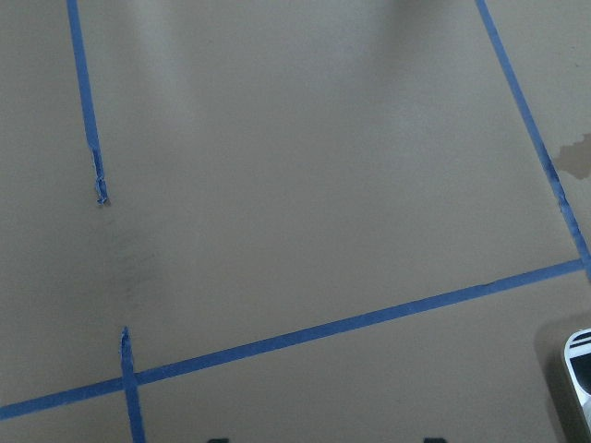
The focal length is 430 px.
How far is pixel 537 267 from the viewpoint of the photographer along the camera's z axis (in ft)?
1.24

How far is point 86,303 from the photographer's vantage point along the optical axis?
0.35 m

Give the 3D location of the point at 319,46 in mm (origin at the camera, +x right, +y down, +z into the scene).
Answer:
(23, -173, 418)

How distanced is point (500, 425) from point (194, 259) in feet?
0.94

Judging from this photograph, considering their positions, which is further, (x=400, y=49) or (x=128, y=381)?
(x=400, y=49)

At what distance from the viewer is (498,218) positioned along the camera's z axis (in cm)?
38.7

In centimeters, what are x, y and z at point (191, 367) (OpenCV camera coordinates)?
(-8.3, 11.5, 34.4)

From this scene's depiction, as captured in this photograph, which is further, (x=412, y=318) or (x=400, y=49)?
(x=400, y=49)

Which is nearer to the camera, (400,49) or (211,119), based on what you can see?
(211,119)

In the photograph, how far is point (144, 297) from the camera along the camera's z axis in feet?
1.16

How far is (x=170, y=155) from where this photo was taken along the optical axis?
384mm

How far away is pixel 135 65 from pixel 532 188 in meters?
0.39

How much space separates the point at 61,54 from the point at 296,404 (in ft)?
1.24

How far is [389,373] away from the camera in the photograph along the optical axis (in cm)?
35.1

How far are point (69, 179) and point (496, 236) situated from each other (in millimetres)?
379

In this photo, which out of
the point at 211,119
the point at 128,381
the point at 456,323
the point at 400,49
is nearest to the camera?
the point at 128,381

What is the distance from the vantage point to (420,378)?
351mm

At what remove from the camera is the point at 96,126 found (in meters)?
0.39

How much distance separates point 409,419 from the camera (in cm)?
34.4

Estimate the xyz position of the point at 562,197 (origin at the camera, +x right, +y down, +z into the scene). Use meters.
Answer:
(0.245, -0.025, 0.393)

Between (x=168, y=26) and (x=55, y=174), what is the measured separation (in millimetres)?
176

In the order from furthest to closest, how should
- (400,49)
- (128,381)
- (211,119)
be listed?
(400,49) > (211,119) > (128,381)

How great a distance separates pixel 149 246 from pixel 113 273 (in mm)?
36
